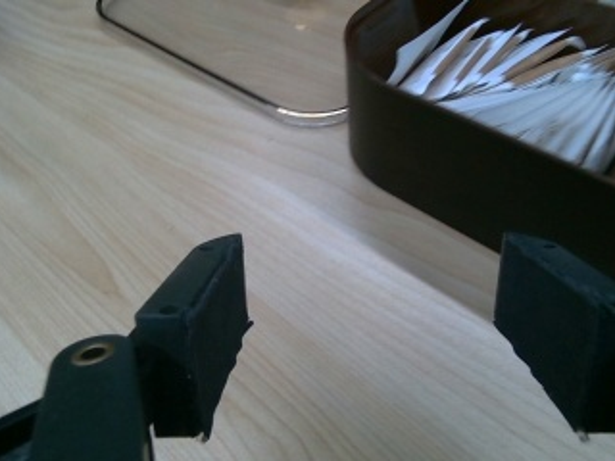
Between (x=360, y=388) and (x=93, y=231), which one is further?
(x=93, y=231)

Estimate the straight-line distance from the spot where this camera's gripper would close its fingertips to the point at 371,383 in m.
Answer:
0.070

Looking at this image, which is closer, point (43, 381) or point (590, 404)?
point (590, 404)

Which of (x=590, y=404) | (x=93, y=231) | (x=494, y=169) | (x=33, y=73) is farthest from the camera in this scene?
(x=33, y=73)

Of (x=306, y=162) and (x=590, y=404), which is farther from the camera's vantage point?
(x=306, y=162)

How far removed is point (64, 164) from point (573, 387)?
10.18 inches

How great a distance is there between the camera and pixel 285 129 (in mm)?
241

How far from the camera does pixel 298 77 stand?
26.8cm

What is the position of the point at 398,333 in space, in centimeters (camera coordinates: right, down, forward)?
(3.7, 4.2, 16.7)

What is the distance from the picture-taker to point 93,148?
0.246 metres

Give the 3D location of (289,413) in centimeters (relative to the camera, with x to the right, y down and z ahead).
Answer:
(-0.6, 6.8, 15.4)

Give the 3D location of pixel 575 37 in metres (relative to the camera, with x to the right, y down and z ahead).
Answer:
(0.134, -0.096, 0.198)

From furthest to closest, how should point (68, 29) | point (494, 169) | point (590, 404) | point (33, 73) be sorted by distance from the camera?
point (68, 29)
point (33, 73)
point (494, 169)
point (590, 404)

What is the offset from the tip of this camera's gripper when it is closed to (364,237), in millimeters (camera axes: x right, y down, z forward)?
(10, -3, 83)

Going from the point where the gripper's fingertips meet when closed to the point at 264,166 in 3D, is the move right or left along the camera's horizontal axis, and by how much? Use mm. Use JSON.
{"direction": "left", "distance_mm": 39}

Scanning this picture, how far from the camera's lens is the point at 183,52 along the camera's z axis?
0.967 feet

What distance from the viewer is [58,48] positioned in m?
0.314

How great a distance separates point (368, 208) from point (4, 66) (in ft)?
0.930

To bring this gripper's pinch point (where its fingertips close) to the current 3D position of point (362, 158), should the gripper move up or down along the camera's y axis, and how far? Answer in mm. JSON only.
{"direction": "up", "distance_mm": 42}

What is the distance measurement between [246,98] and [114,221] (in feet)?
0.350

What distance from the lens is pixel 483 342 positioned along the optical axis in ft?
0.528

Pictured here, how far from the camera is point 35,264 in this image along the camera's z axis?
204 millimetres

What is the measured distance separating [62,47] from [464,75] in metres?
0.285

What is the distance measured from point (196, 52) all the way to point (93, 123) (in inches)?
3.37

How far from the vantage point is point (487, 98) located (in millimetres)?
168

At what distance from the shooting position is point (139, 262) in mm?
199
